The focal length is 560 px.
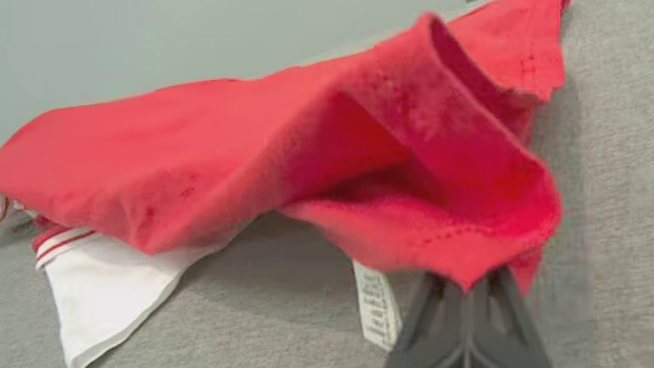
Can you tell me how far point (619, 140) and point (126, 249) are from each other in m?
0.25

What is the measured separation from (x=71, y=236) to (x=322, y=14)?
1.628ft

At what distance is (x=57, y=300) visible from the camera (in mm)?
313

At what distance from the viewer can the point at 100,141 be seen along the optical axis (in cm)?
35.4

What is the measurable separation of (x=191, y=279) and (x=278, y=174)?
0.14 meters

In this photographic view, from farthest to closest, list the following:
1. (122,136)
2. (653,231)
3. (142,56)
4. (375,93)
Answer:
(142,56) > (122,136) > (653,231) > (375,93)

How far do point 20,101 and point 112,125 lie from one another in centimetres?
73.7

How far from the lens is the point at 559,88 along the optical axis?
23.6 cm

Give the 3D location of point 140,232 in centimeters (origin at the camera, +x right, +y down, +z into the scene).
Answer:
(-8.0, 2.2, 27.0)

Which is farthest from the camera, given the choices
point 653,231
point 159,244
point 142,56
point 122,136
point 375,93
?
point 142,56

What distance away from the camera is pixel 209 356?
224 mm

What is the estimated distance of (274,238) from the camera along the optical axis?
0.841 feet

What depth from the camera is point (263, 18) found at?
2.596 feet

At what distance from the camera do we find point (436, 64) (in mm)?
103

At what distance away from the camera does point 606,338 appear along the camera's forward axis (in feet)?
0.47

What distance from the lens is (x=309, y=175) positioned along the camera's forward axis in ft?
0.47

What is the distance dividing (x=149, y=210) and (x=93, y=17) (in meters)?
0.69

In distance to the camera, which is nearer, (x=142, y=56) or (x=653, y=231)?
(x=653, y=231)

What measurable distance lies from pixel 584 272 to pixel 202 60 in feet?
2.52

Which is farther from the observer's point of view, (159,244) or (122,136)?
(122,136)

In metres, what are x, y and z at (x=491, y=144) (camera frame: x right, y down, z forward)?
(0.031, -0.008, 0.105)

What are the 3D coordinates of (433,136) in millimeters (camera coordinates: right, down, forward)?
(21, -9, 110)
